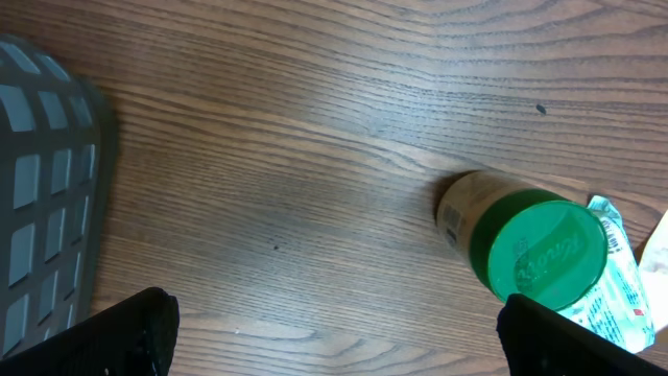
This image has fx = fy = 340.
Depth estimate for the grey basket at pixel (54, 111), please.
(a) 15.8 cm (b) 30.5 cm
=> a
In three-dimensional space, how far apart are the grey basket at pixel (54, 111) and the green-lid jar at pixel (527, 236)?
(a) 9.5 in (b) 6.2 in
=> a
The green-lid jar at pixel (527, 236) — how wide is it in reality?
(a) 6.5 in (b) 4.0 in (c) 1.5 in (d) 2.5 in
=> d
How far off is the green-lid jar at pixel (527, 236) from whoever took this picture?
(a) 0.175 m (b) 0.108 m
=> a
